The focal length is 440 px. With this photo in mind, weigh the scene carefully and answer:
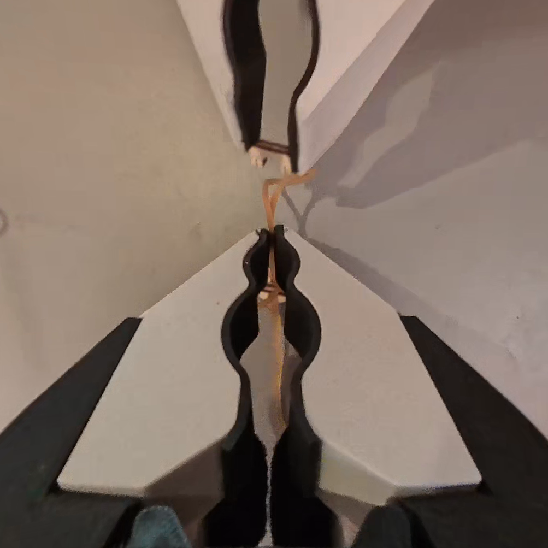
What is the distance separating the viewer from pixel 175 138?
0.577 feet

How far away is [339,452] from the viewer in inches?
2.68

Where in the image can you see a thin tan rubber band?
(271, 202)

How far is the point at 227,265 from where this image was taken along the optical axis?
0.379 ft

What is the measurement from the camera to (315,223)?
0.546 ft

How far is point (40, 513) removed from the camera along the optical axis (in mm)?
60

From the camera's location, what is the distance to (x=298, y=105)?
10.4 cm

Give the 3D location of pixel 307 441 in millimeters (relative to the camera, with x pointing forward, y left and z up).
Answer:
(71, -5, -27)

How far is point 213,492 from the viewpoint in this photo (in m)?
0.07

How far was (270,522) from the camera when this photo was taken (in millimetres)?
179
